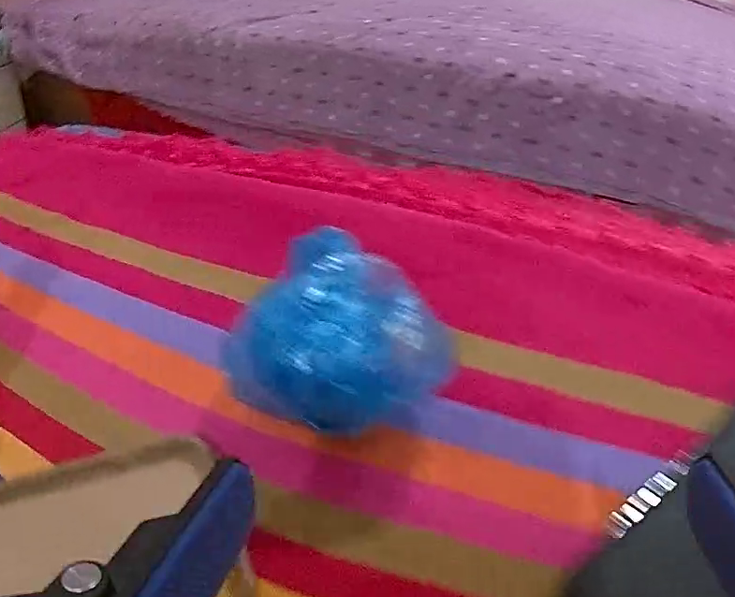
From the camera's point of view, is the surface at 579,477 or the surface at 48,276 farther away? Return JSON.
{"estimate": "surface at 48,276"}
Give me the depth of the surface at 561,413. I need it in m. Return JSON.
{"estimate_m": 0.210}
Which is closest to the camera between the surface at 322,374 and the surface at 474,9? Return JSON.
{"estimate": "surface at 322,374"}
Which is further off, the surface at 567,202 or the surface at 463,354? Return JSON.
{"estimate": "surface at 567,202"}
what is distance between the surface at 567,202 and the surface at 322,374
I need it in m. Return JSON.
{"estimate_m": 0.192}
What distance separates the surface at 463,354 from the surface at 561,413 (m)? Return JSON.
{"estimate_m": 0.047}
